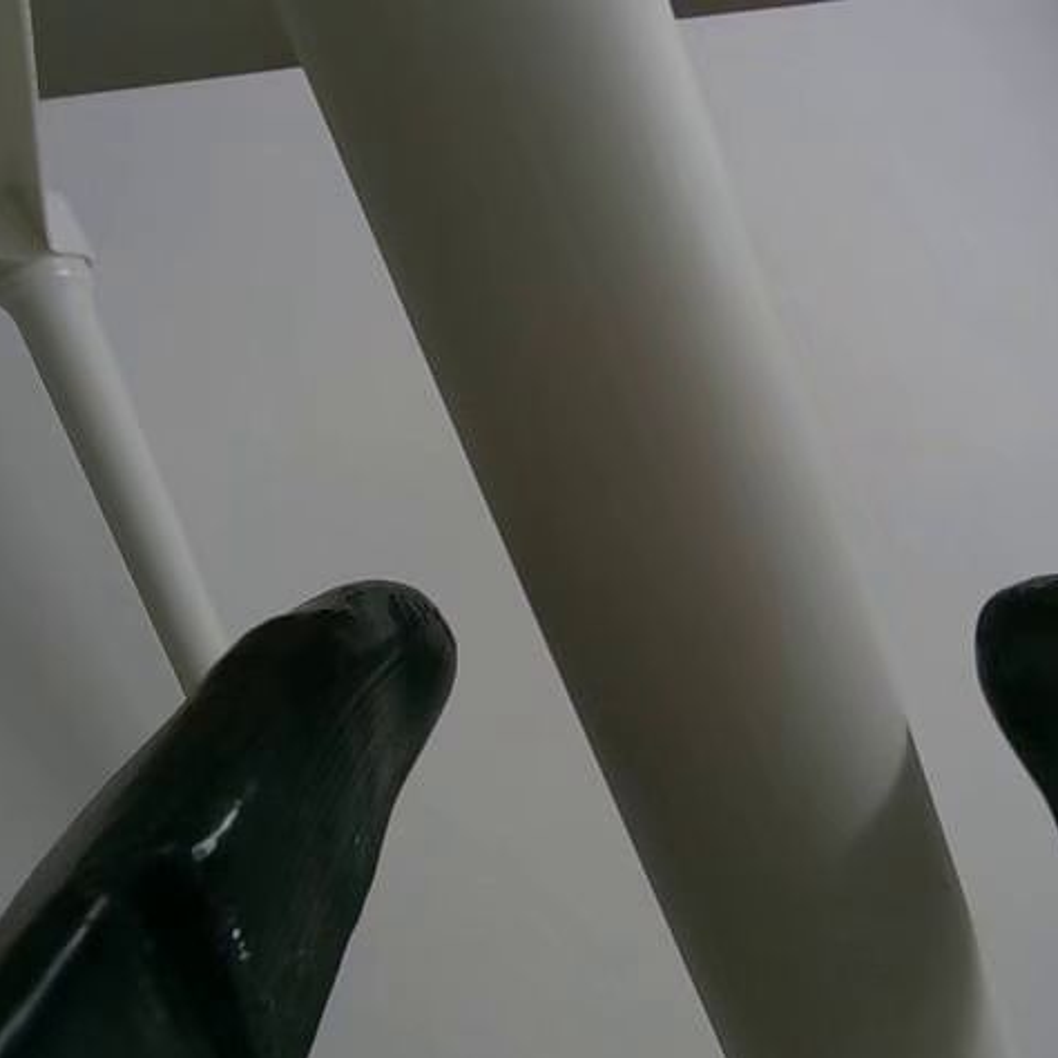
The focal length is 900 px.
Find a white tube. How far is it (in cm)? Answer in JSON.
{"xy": [527, 139], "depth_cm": 7.2}
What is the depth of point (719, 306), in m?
0.078
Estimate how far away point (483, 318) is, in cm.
7.7
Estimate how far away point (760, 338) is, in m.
0.081
